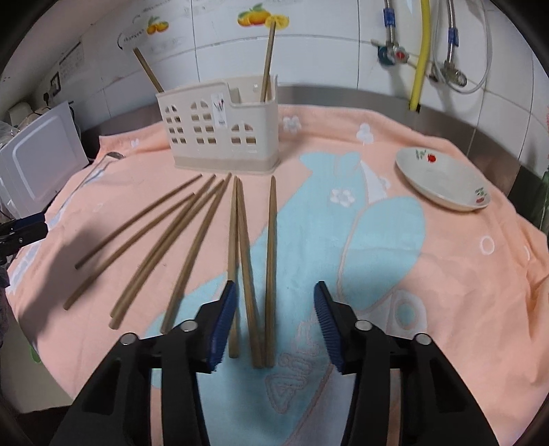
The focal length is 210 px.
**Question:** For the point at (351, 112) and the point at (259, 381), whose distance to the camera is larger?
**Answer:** point at (351, 112)

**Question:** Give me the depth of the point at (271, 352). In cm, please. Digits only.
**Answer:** 13.4

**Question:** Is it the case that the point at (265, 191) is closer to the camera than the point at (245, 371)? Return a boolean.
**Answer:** false

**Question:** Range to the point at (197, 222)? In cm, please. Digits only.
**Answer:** 23.7

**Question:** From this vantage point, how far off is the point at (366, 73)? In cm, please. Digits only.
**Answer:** 29.5

